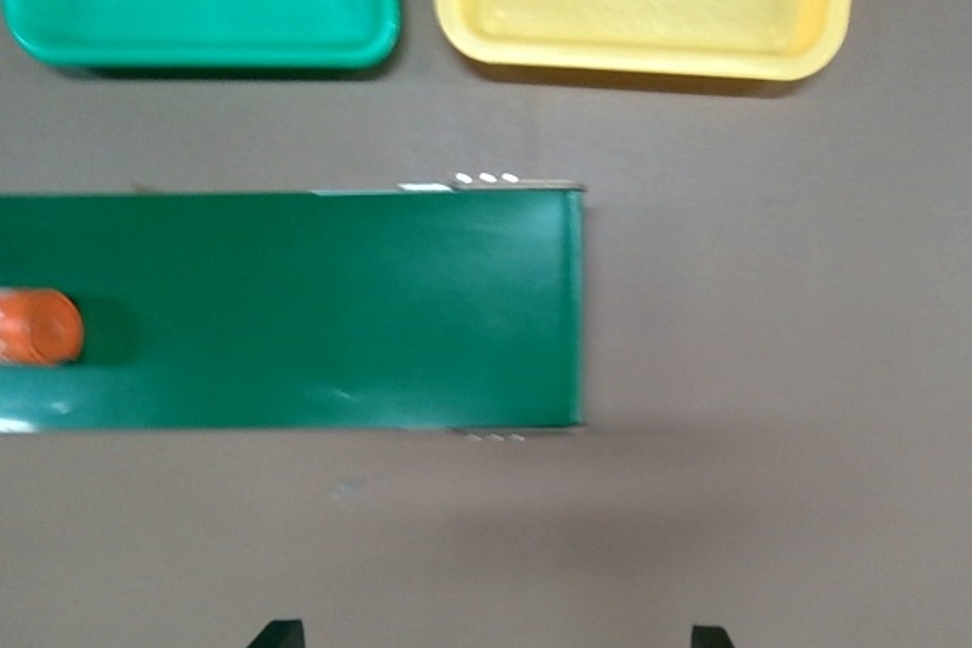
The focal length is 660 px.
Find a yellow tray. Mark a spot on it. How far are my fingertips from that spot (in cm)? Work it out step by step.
Where the fingertips would meet: at (504, 642), depth ~ 16.4 cm
Yellow tray: at (777, 36), depth ~ 44.7 cm
Ahead = object depth - fingertip depth = 44.7 - 16.4 = 28.3 cm
Right of the fingertips ~ 16.9 cm
Down from the fingertips ~ -31.2 cm
Distance = sqrt(ahead**2 + right**2 + down**2) = sqrt(28.3**2 + 16.9**2 + (-31.2)**2) = 45.4 cm
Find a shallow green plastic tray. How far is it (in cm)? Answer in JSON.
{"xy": [311, 31], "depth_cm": 44.3}
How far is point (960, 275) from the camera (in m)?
0.481
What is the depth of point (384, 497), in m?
0.516
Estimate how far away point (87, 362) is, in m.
0.420
